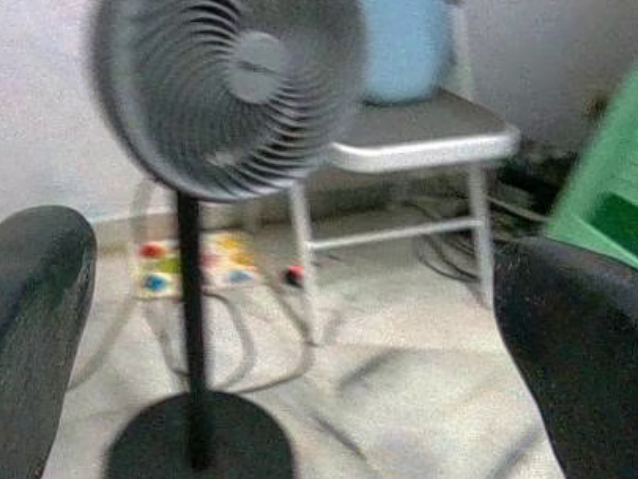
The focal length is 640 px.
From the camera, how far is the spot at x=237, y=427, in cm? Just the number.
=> 98.6
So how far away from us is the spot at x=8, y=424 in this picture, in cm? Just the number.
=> 6.6
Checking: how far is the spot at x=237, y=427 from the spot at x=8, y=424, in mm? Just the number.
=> 963
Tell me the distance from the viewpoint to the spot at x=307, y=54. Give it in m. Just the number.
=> 0.578
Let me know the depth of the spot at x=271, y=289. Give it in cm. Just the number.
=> 129.4
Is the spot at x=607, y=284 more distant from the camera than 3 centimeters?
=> Yes.
